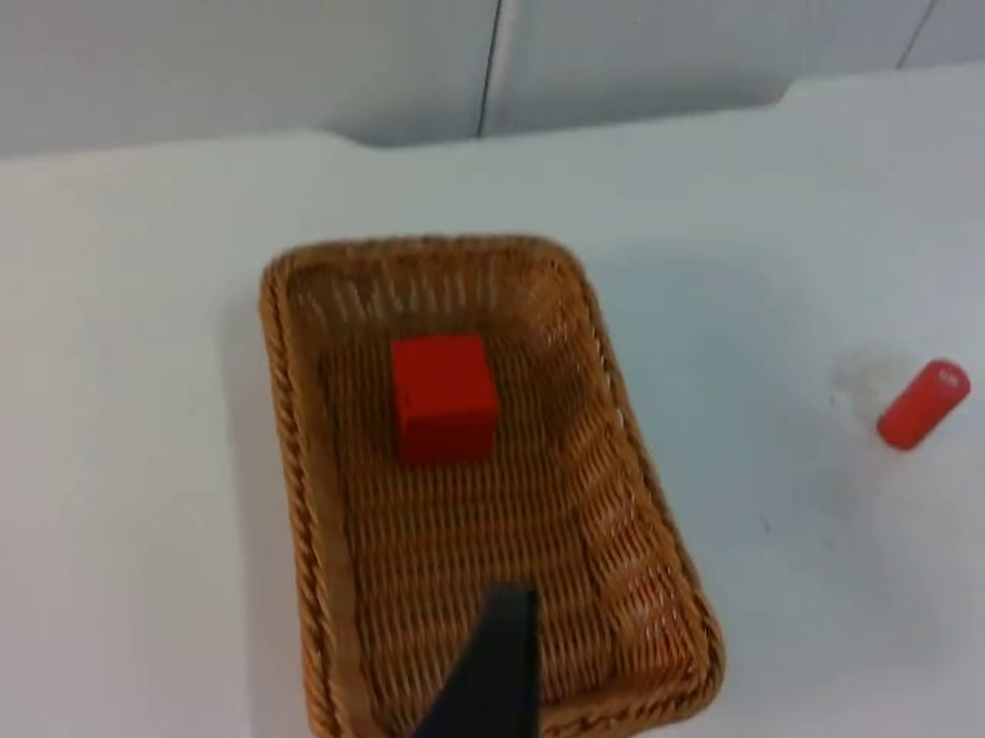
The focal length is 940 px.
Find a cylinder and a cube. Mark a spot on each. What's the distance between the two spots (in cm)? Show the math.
Cylinder: pixel (924, 405), depth ≈ 57.6 cm
Cube: pixel (445, 398), depth ≈ 49.4 cm
Difference across the image ≈ 28.5 cm
Depth difference = 57.6 - 49.4 = 8.2 cm
Distance = sqrt(difference across the image^2 + depth difference^2) = sqrt(28.5^2 + 8.2^2) = 29.7 cm
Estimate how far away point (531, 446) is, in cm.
55.1
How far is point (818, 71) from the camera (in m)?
0.841
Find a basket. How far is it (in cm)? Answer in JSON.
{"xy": [293, 448], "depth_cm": 46.7}
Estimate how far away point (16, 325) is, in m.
0.563
